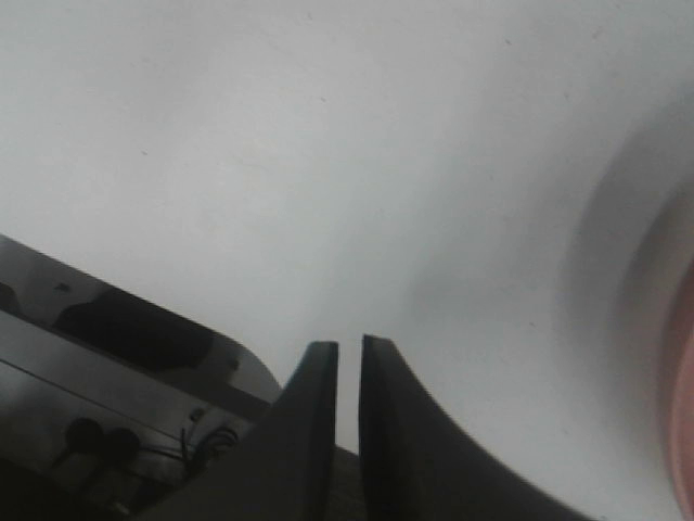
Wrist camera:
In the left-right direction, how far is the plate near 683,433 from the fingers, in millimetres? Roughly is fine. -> About 131 mm right, I think.
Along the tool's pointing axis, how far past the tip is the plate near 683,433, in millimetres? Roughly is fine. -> Still 66 mm.
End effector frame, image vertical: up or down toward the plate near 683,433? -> Down from the camera's view.
